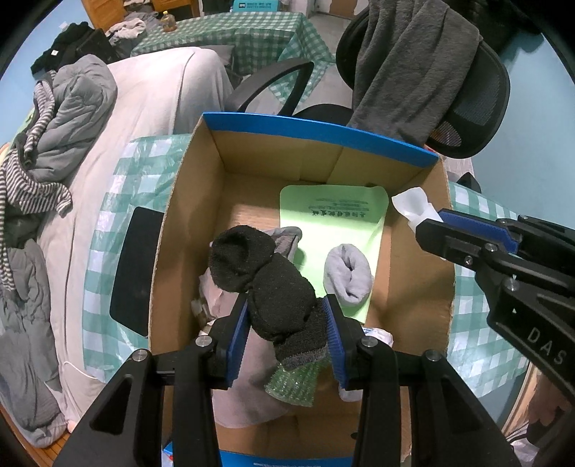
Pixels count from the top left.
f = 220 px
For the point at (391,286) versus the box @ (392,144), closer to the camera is the box @ (392,144).
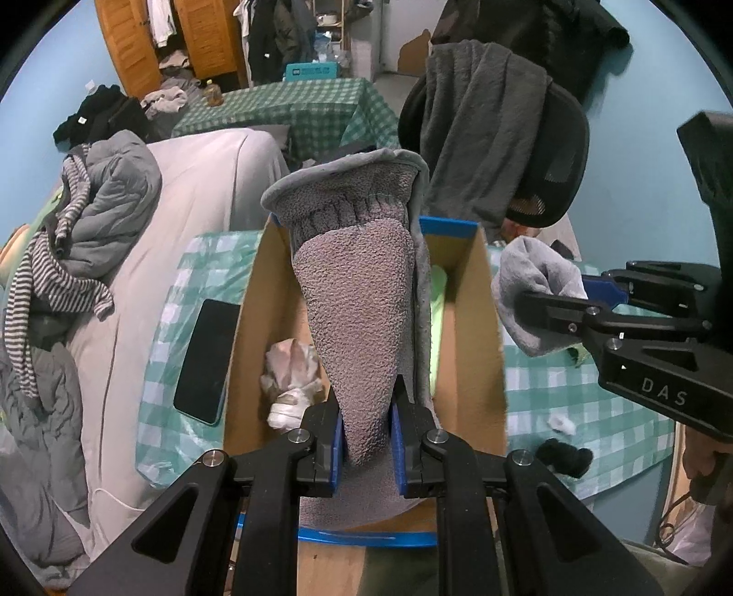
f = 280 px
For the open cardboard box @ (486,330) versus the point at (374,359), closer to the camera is the point at (374,359).
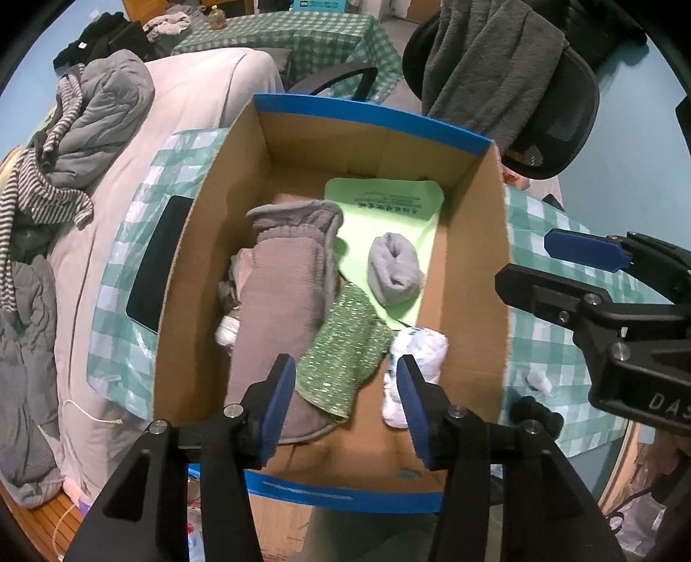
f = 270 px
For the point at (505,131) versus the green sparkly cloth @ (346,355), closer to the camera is the green sparkly cloth @ (346,355).
